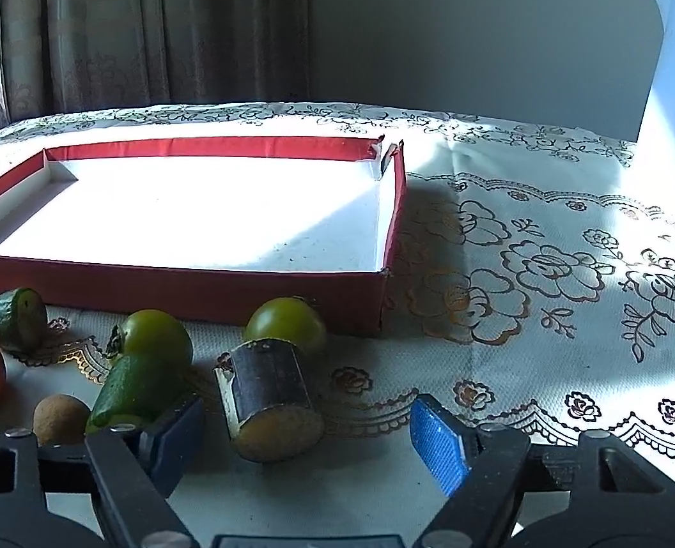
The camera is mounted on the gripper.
What's the z-distance of the spot at (68, 503) from the camera?
1) 12.7 cm
2) 6.8 cm
3) 3.7 cm
4) 2.0 cm

1

Judging by depth only, is the spot at (513, 155) nearer to the viewer than the spot at (343, 362)?
1) Yes
2) No

2

From the camera, how far is the spot at (28, 488)?
1) 24.2 cm
2) 3.1 cm
3) 12.2 cm
4) 6.2 cm

4

How far apart, point to point, are the spot at (253, 443) and the spot at (640, 179)?
1) 47.0 cm
2) 27.8 cm
3) 16.4 cm

1

